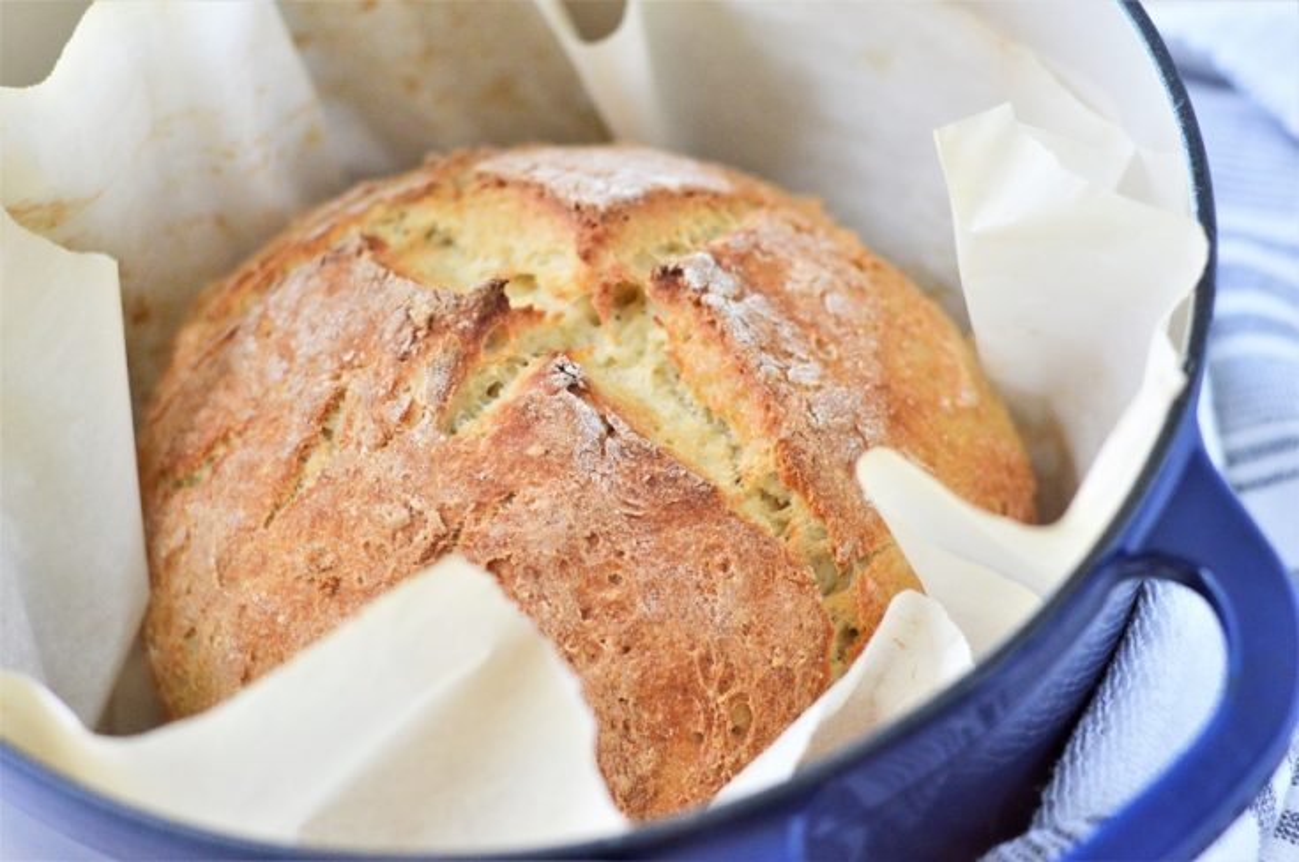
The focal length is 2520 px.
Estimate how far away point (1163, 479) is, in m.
0.475
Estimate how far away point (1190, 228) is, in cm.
52.3
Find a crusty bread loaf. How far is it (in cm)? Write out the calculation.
Location: (564, 437)
Opposite edges: (147, 437), (1017, 444)
Size in pixels = sqrt((1017 - 147)**2 + (444 - 437)**2) = 870 px
True size ~ 19.5 cm
Distance from the camera = focal length * true size / size in pixels = 2520 * 19.5 / 870 = 56.5 cm
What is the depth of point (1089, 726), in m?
0.553
